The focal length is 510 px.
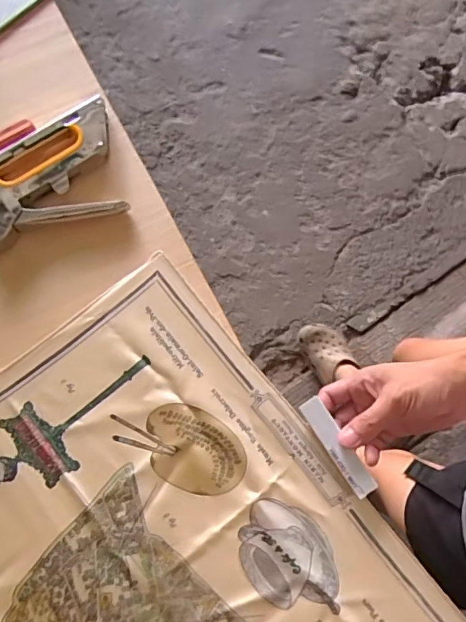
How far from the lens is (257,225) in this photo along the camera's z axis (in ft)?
4.61

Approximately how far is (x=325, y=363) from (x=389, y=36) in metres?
1.04

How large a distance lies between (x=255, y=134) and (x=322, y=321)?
22.01 inches

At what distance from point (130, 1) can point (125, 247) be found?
4.430 feet

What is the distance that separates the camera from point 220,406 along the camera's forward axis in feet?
1.51

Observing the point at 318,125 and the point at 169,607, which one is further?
the point at 318,125

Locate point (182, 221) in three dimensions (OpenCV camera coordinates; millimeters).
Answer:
(-135, -233, 1353)

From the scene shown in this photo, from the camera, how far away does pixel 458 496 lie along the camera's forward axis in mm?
535

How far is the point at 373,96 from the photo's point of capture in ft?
5.09

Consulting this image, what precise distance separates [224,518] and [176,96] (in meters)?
1.30

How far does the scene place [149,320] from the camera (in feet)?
1.55

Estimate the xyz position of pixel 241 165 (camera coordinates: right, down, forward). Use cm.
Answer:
(2.1, -40.0, 143.6)

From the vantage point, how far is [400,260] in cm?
142.7

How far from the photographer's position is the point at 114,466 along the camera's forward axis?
0.44 metres

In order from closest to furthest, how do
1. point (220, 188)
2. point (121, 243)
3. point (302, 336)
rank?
point (121, 243)
point (302, 336)
point (220, 188)

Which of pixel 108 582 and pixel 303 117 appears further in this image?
pixel 303 117

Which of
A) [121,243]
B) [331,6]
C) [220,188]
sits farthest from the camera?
[331,6]

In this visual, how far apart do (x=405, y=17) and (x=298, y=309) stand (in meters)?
0.99

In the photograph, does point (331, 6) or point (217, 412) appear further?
point (331, 6)

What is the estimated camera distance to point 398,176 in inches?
58.00

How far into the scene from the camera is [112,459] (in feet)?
1.45

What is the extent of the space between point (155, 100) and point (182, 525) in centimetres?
128.5

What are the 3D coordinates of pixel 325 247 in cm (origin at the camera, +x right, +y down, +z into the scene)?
(24.8, -17.1, 140.4)
